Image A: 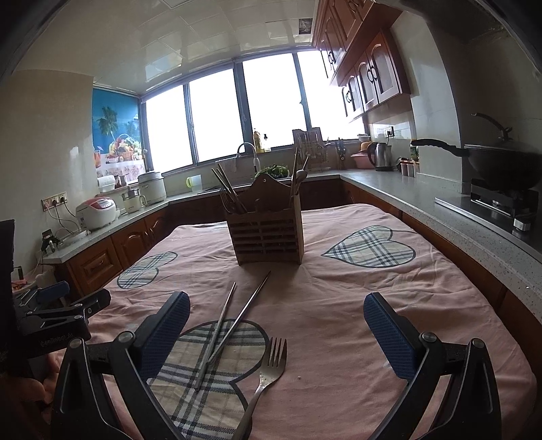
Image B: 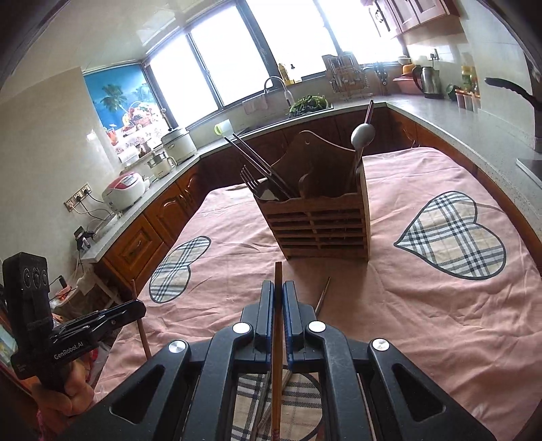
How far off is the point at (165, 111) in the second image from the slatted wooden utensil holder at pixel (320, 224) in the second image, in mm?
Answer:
2608
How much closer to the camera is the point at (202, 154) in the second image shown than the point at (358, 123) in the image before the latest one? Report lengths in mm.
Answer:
411
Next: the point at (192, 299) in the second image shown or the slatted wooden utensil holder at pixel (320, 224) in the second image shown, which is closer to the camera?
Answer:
slatted wooden utensil holder at pixel (320, 224) in the second image shown
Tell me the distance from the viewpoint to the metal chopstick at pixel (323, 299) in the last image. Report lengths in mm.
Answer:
265
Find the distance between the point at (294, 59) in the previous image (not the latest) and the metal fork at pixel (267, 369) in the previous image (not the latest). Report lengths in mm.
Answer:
2615
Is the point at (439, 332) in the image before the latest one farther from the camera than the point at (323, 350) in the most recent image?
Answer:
Yep.
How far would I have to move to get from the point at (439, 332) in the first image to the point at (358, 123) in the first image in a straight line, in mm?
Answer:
2301
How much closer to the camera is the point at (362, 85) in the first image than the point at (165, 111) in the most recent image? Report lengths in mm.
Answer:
795
